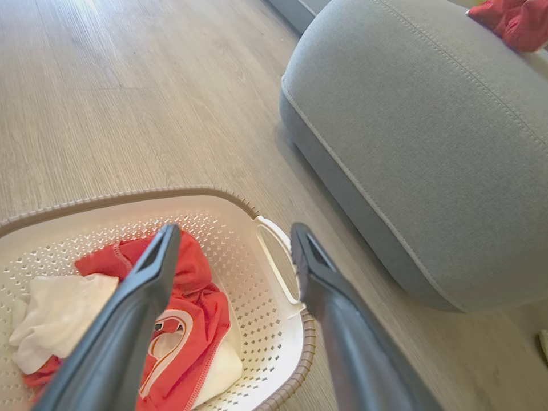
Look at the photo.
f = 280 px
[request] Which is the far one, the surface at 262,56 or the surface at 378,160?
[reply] surface at 262,56
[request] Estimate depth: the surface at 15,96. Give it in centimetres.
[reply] 44.0
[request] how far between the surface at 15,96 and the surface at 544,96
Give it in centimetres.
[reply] 82.0
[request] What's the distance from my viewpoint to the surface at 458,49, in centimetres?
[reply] 40.2
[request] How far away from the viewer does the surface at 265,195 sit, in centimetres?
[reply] 57.9
